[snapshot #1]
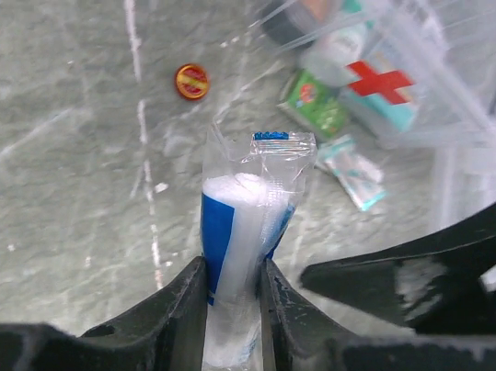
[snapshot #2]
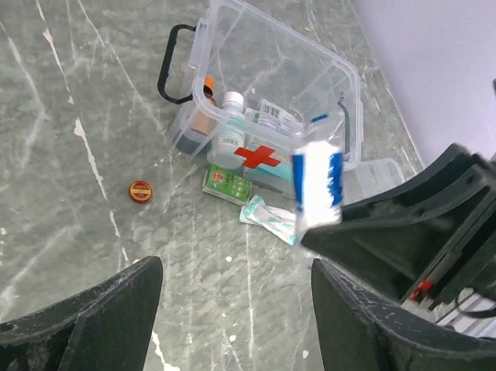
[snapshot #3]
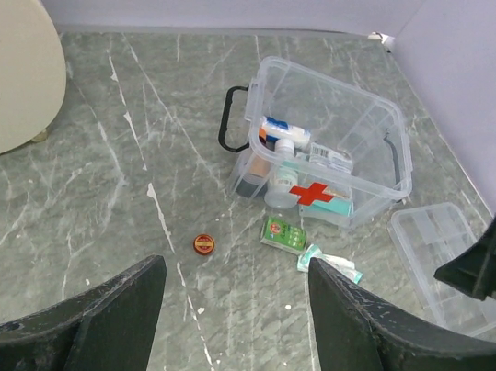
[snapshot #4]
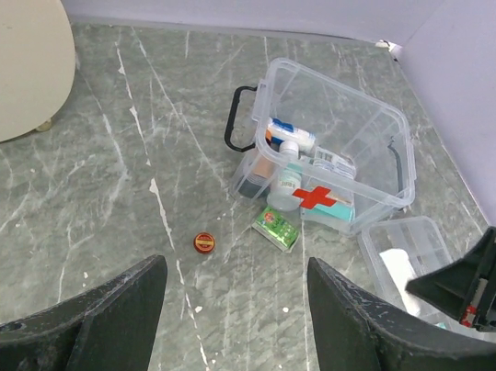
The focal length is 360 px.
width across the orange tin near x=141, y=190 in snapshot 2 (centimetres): 2.7
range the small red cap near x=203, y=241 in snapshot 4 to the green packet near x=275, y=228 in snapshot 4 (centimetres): 9.7
